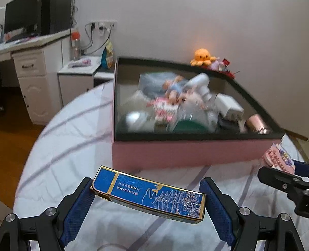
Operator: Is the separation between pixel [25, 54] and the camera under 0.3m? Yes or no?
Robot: No
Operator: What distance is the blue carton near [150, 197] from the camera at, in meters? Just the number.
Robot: 0.095
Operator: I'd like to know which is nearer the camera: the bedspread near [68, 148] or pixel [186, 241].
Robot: pixel [186, 241]
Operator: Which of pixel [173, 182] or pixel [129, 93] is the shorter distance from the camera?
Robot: pixel [173, 182]
